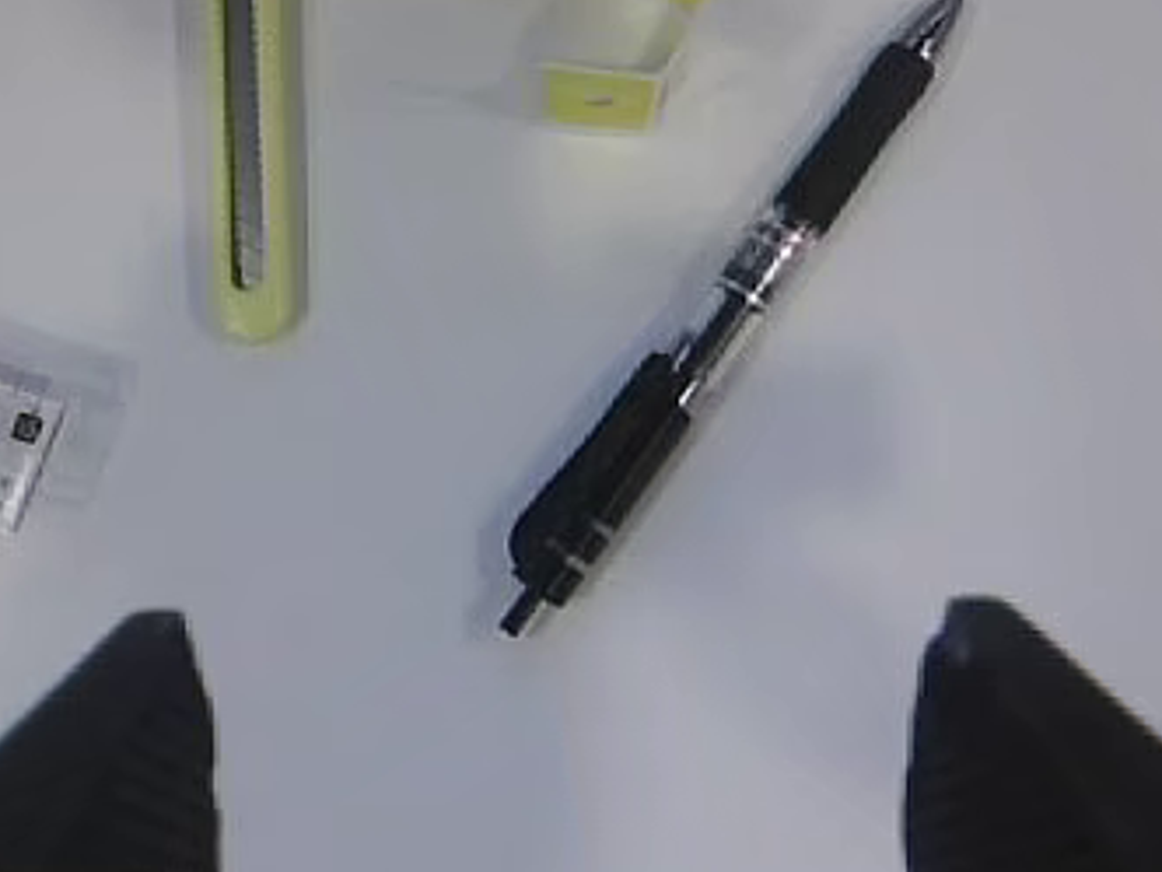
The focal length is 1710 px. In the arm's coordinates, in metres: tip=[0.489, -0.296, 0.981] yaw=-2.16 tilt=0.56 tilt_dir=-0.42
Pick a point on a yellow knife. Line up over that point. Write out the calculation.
Yellow knife: pixel (250, 29)
Where the gripper would land: (641, 567)
Error right in the image ≈ -0.076 m
Error up in the image ≈ 0.106 m
Image right, in the arm's axes = (cos(yaw), sin(yaw)) = (cos(-2.16), sin(-2.16)) = (-0.556, -0.831)
Image up, in the arm's axes = (-sin(yaw), cos(yaw)) = (0.831, -0.556)
Move = error right × image right + error up × image up = -0.076 × (-0.556, -0.831) + 0.106 × (0.831, -0.556) = (0.130, 0.004) m
New position = tip + move = (0.489, -0.296) + (0.130, 0.004) = (0.619, -0.292) m
Distance to move = √(0.130² + 0.004²) = 0.130 m
Already lined up (within 0.02 m)? 0.130 ≥ 0.02, so no
